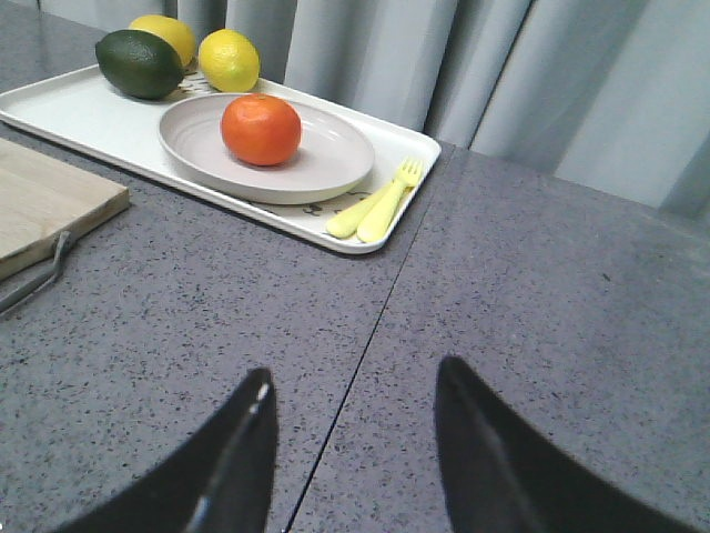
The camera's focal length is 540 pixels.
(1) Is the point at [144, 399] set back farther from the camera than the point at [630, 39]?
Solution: Nope
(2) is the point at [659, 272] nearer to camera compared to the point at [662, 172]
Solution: Yep
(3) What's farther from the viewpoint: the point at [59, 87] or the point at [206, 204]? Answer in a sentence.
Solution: That's the point at [59, 87].
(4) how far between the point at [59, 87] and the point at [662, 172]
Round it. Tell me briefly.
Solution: Somewhere around 26 inches.
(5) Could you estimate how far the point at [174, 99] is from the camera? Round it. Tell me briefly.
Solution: Roughly 24 inches from the viewpoint.
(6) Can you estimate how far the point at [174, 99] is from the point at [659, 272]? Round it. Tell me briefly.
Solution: Close to 21 inches.
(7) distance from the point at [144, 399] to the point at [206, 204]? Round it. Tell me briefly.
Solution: Straight line: 8 inches.
